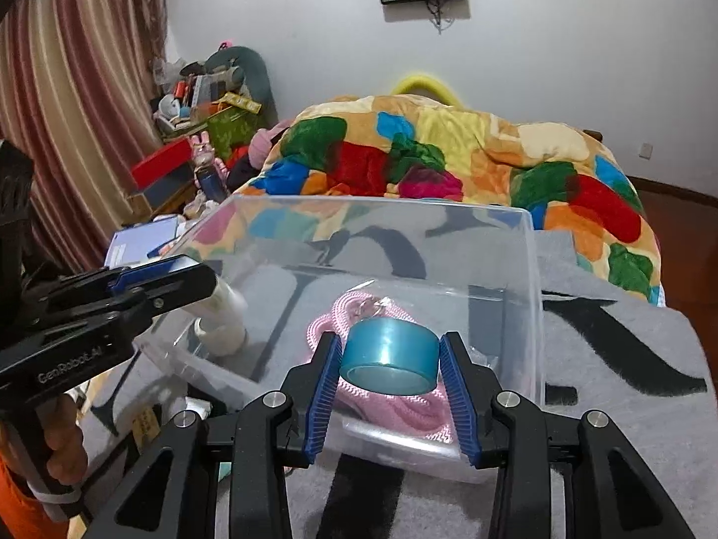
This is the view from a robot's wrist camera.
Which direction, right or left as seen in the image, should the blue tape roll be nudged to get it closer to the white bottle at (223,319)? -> left
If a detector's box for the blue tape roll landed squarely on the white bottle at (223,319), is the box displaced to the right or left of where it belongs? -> left
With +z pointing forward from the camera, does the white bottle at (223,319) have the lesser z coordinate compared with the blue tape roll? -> no
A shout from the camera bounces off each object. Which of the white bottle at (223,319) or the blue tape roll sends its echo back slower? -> the white bottle
